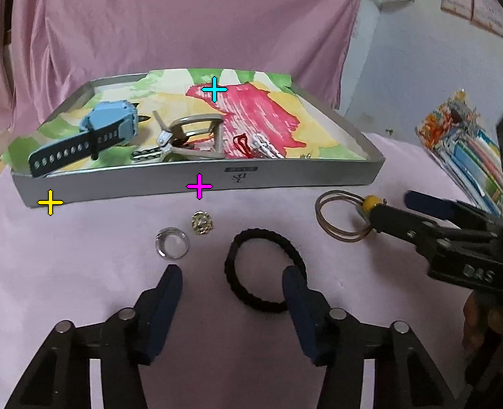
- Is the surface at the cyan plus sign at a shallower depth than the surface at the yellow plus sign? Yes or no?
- no
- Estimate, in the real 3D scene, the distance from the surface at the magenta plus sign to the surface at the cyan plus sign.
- roughly 22.1 cm
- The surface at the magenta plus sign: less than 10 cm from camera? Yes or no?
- no
